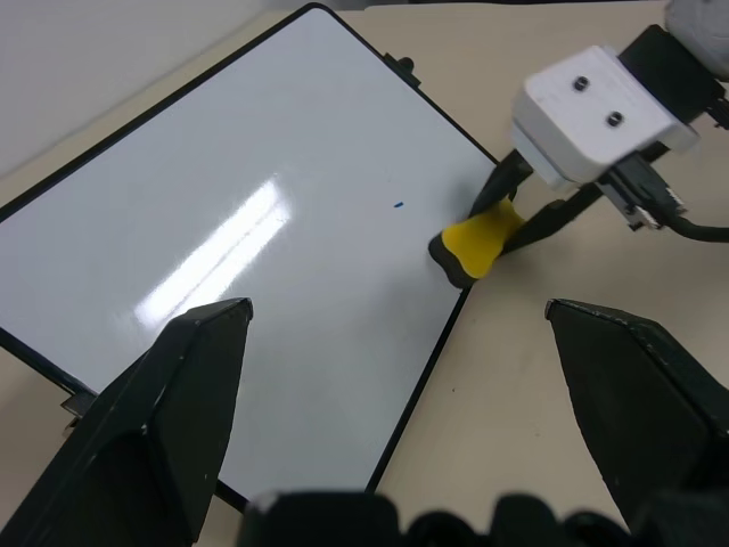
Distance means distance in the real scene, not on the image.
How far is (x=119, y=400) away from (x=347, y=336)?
163 mm

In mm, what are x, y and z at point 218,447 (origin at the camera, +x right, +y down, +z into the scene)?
(-27, 31, 82)

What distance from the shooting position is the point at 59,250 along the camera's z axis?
6.91 inches

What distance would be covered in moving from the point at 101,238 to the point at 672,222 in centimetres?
22.4

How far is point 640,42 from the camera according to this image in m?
0.18

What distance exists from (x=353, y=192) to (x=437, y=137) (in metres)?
0.08

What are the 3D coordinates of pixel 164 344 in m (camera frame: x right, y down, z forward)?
(-0.032, 0.011, 0.072)

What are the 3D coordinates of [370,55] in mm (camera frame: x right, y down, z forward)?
(5, -148, 297)

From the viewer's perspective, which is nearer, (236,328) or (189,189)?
(236,328)

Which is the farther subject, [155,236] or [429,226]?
[429,226]

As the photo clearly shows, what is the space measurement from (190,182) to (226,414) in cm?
15.4

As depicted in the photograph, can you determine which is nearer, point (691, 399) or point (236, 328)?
point (691, 399)

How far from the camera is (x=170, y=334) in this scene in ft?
0.25

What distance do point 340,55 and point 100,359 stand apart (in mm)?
226

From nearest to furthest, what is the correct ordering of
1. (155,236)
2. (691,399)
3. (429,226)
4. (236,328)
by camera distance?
(691,399) < (236,328) < (155,236) < (429,226)

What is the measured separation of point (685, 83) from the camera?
17.2 cm

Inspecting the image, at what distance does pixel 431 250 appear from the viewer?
0.25 metres

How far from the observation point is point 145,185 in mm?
201

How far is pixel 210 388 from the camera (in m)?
0.07

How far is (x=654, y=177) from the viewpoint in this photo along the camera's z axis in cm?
16.3

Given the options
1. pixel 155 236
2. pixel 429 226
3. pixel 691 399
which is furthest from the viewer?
pixel 429 226

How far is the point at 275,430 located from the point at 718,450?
0.533ft

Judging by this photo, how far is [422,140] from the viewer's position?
29.2 cm
